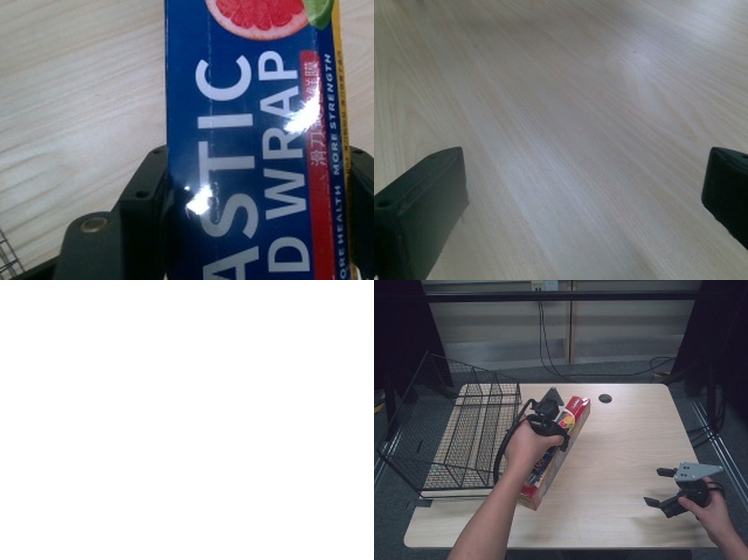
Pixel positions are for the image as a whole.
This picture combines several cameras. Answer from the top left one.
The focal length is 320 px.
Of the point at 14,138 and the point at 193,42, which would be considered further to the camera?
the point at 14,138

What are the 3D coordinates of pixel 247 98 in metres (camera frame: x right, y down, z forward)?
(0.014, -0.009, 0.070)

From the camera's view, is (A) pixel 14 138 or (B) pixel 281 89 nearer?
(B) pixel 281 89

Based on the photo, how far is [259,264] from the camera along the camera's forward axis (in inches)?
2.56

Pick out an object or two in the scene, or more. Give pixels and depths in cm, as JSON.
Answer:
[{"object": "plastic wrap box", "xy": [254, 119], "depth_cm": 6.9}]

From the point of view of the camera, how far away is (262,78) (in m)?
0.070

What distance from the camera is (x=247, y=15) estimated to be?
7.3 centimetres

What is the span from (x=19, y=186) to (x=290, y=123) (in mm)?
220

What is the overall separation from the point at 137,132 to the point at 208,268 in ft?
0.601

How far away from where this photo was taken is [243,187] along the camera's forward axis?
0.223 ft

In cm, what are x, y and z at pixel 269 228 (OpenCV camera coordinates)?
(1.8, 1.9, 6.6)

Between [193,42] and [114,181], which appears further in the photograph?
[114,181]

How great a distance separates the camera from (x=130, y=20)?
24.5 cm

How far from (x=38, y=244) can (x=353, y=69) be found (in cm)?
27.9

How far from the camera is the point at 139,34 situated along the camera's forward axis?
0.245 meters

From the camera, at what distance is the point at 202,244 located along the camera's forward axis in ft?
0.223

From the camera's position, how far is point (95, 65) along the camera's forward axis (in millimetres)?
242
